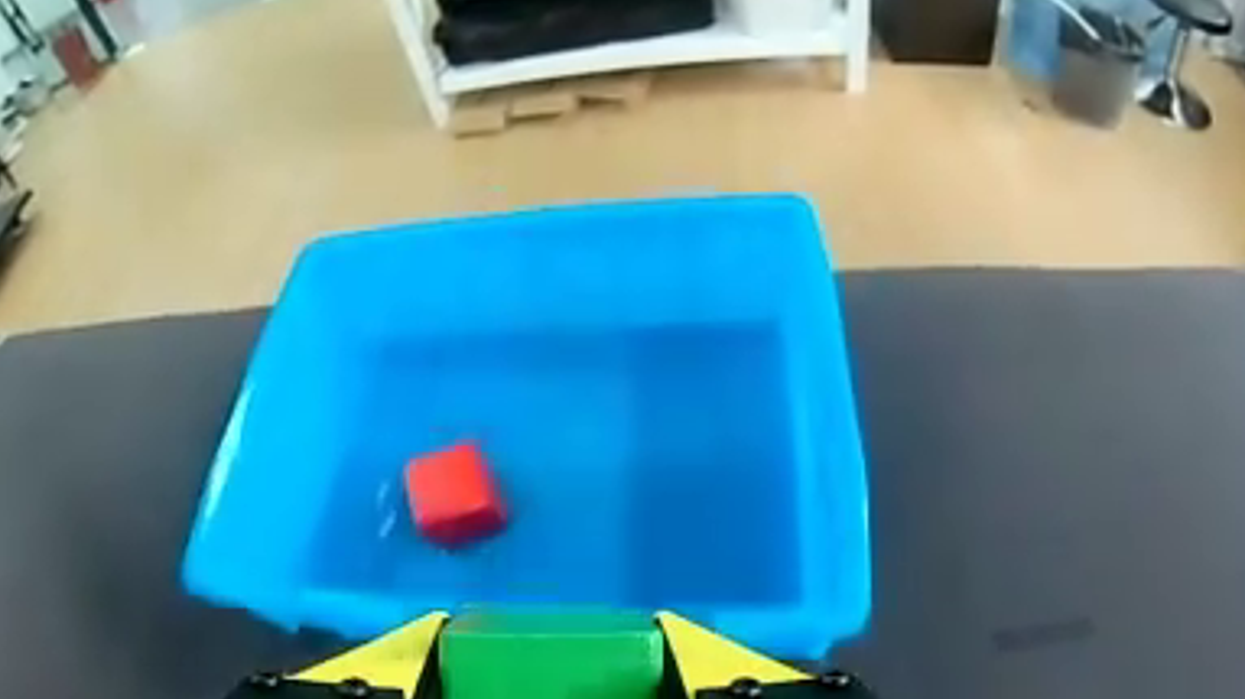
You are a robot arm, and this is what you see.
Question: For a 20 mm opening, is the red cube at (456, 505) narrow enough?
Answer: No.

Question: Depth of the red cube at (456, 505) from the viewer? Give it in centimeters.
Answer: The estimated depth of the red cube at (456, 505) from the camera is 25.3 cm.

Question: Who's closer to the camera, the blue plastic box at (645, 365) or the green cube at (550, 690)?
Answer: Comparing the blue plastic box at (645, 365) and the green cube at (550, 690), the smaller distance from the camera belongs to the green cube.

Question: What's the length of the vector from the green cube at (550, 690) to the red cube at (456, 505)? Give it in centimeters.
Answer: The distance of the green cube at (550, 690) from the red cube at (456, 505) is about 16.4 cm.

